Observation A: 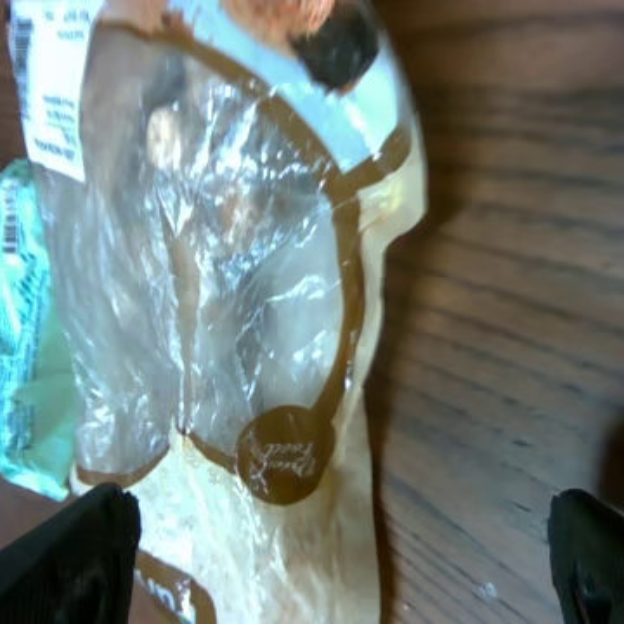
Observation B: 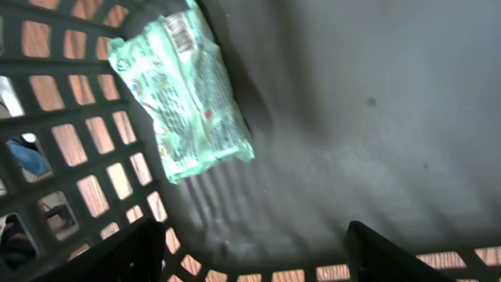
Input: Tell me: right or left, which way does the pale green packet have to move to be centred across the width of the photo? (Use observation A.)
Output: Right.
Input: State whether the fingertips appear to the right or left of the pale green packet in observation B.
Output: Right.
